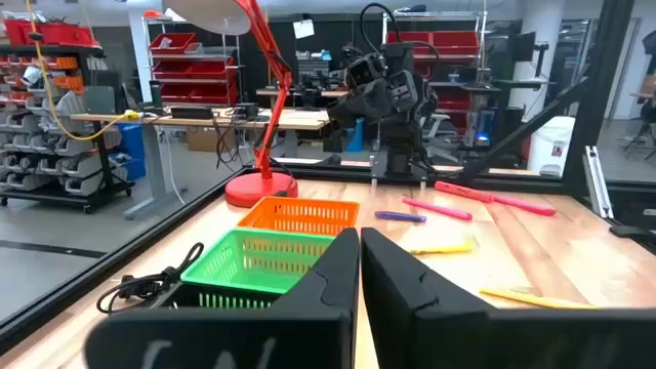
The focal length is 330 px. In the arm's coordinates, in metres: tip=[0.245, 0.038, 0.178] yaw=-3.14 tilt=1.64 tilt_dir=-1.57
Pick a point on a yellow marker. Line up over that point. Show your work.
Yellow marker: at (543, 301)
Going straight down, the gripper lands: below the image
Gap right in the image ~ 0.231 m
Gap up in the image ~ 0.222 m
Image right, in the arm's axes = (cos(yaw), sin(yaw)) = (cos(-3.14), sin(-3.14)) = (-1.000, -0.002)
Image up, in the arm's axes = (-sin(yaw), cos(yaw)) = (0.002, -1.000)
Move = gap right * image right + gap up * image up = 0.231 * (-1.000, -0.002) + 0.222 * (0.002, -1.000) = (-0.231, -0.222) m
Goal = tip + move = (0.245, 0.038) + (-0.231, -0.222) = (0.014, -0.184) m
Length of the move = sqrt((-0.231)**2 + (-0.222)**2) = 0.320 m
Lined up before the move (within 0.02 m)? 0.320 >= 0.02, so no
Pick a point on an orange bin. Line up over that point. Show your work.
Orange bin: at (285, 214)
Going straight down, the gripper lands: below the image
Gap right in the image ~ -0.081 m
Gap up in the image ~ 0.392 m
Image right, in the arm's axes = (cos(yaw), sin(yaw)) = (cos(-3.14), sin(-3.14)) = (-1.000, -0.002)
Image up, in the arm's axes = (-sin(yaw), cos(yaw)) = (0.002, -1.000)
Move = gap right * image right + gap up * image up = -0.081 * (-1.000, -0.002) + 0.392 * (0.002, -1.000) = (0.082, -0.392) m
Goal = tip + move = (0.245, 0.038) + (0.082, -0.392) = (0.327, -0.354) m
Length of the move = sqrt(0.082**2 + (-0.392)**2) = 0.400 m
Lined up before the move (within 0.02 m)? 0.400 >= 0.02, so no
